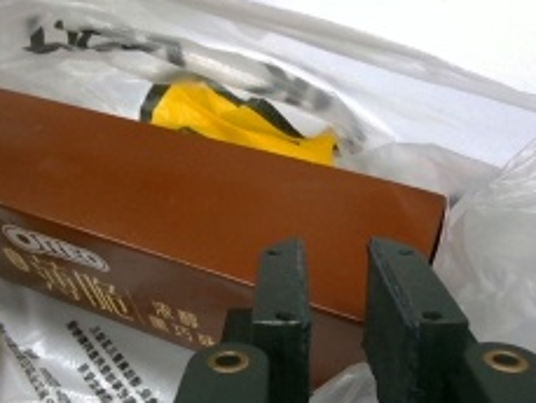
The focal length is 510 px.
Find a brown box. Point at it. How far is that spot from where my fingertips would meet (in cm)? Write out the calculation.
Where the fingertips would meet: at (331, 278), depth ≈ 11.2 cm
Brown box: at (118, 212), depth ≈ 13.1 cm
Ahead = object depth − fingertip depth = 13.1 − 11.2 = 1.9 cm
Right of the fingertips ≈ -5.3 cm
Down from the fingertips ≈ -1.6 cm
Distance = √(ahead² + right² + down²) = √(1.9² + (-5.3)² + (-1.6)²) = 5.9 cm
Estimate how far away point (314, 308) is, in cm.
10.1
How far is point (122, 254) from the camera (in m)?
0.126
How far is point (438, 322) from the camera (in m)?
0.073
